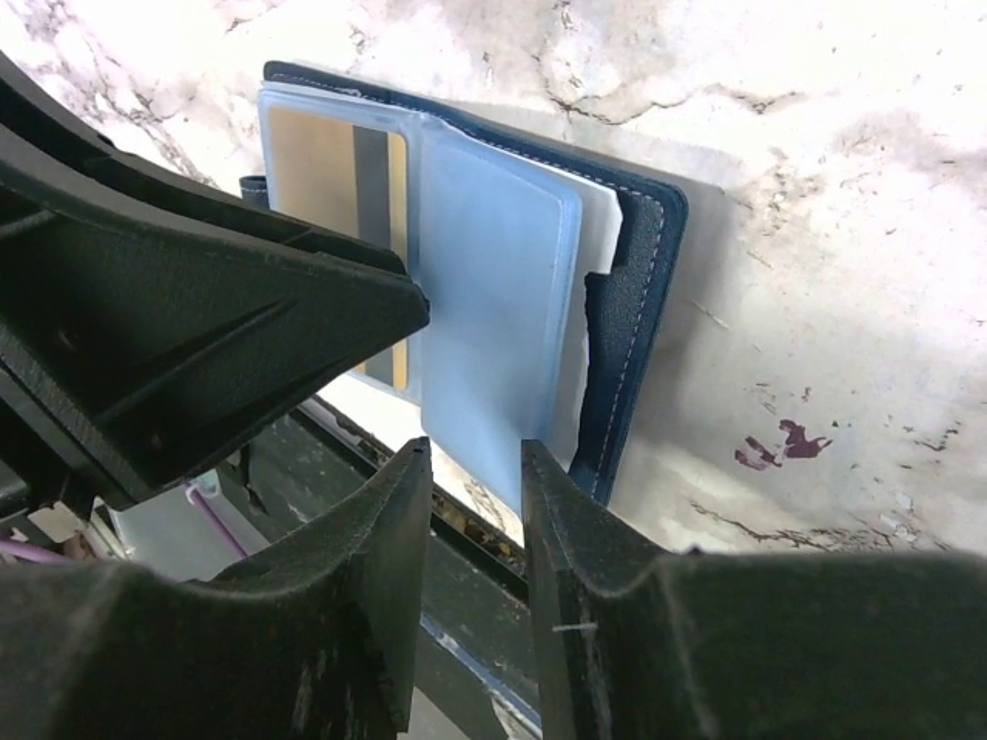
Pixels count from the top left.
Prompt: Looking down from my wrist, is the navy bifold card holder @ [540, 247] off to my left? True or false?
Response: false

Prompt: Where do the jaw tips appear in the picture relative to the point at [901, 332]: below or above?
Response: Below.

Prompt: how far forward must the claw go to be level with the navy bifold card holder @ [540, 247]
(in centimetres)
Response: Roughly 2.6 centimetres.

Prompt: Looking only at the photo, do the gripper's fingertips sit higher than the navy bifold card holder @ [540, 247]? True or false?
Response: False.

